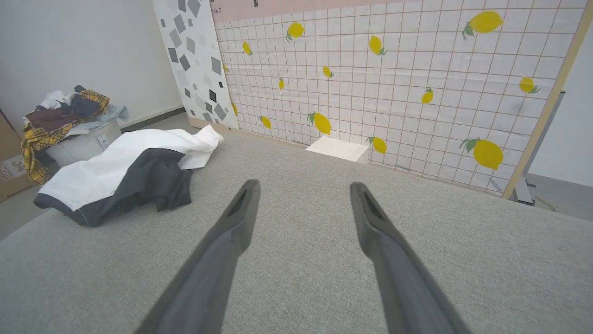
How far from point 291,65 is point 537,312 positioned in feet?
3.17

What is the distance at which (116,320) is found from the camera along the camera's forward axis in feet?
0.66

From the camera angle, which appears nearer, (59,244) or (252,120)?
(59,244)

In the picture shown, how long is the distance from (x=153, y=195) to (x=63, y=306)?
0.475 feet

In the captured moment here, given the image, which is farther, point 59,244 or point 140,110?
point 140,110

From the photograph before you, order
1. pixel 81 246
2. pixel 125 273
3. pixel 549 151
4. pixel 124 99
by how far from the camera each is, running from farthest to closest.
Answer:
pixel 124 99 → pixel 549 151 → pixel 81 246 → pixel 125 273

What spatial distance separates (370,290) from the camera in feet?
0.67

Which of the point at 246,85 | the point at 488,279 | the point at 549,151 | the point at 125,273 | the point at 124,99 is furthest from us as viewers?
the point at 124,99

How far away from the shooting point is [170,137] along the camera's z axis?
1.299ft

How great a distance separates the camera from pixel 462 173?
2.479ft

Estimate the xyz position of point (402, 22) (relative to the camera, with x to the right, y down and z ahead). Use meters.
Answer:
(0.310, -0.421, 0.659)

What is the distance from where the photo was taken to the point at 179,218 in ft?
1.01

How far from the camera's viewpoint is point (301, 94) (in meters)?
0.99

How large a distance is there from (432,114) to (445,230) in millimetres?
593

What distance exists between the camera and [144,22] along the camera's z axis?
5.087ft

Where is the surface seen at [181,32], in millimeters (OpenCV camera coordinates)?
(-632, -737, 1232)

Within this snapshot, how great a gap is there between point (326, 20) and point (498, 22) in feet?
1.59

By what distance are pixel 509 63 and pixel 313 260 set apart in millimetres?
719

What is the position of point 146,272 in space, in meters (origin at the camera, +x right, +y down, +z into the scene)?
(-0.161, 0.114, 0.241)

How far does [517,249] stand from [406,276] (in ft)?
0.85

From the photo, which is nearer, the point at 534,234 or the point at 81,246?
the point at 534,234

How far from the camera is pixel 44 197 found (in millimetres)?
325

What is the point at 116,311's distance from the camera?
0.681ft
